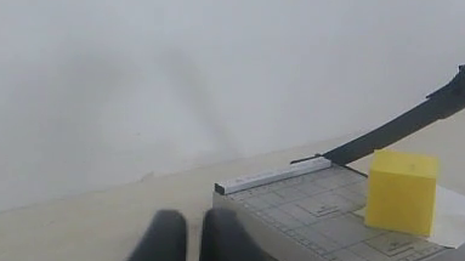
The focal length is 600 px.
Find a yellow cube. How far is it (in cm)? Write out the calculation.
Location: (403, 177)
Opposite edges: (397, 230), (406, 154)
Span in pixels = sqrt((406 - 397)**2 + (230 - 154)**2) = 77 px
Real span ~ 7.6 cm
Distance from the camera = focal length * real span / span in pixels = 600 * 7.6 / 77 = 59.2 cm
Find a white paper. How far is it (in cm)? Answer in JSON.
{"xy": [460, 215], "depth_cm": 59.8}
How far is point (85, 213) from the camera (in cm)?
71.1
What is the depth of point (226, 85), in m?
0.824
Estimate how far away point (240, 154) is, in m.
0.869
